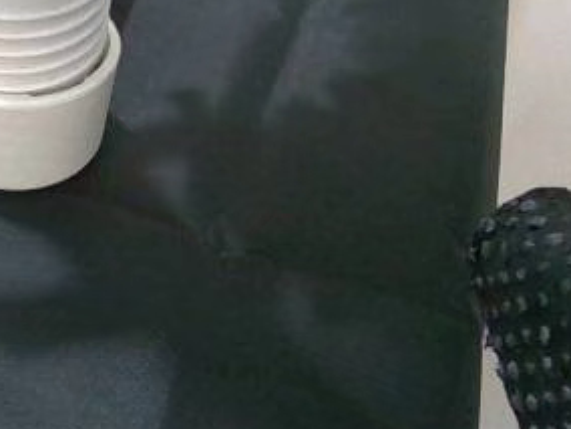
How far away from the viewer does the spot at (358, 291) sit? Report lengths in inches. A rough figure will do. 9 in.
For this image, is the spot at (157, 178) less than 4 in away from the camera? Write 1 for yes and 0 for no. 0
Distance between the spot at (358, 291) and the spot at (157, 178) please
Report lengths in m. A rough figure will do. 0.07 m.
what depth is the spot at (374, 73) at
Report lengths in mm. 306 mm.
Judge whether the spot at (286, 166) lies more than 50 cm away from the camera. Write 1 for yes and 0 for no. 0
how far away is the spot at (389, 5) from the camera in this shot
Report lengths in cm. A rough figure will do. 34 cm.
